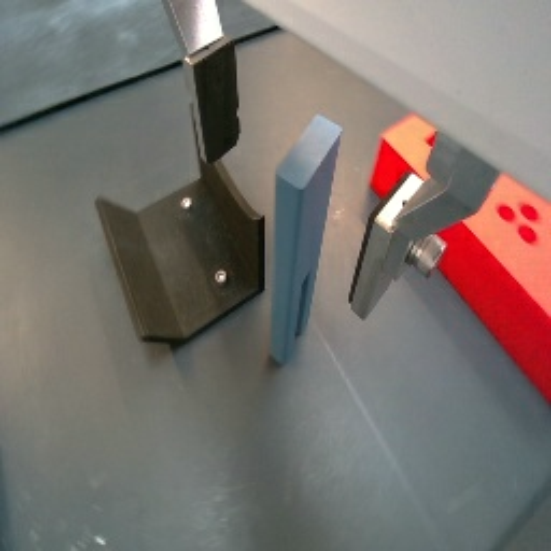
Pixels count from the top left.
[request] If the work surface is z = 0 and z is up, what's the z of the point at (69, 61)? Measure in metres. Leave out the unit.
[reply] 0.028
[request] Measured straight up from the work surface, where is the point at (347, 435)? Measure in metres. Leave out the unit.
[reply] 0.000
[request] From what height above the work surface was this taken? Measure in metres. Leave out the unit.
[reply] 0.258
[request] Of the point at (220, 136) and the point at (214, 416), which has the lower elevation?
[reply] point at (214, 416)
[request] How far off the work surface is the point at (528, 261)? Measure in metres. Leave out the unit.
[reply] 0.050
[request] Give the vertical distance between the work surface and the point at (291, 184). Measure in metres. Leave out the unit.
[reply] 0.150
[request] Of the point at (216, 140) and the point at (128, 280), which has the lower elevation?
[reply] point at (128, 280)
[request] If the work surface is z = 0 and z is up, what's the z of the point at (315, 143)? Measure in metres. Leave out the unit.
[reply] 0.150
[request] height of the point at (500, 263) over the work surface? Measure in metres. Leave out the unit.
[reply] 0.049
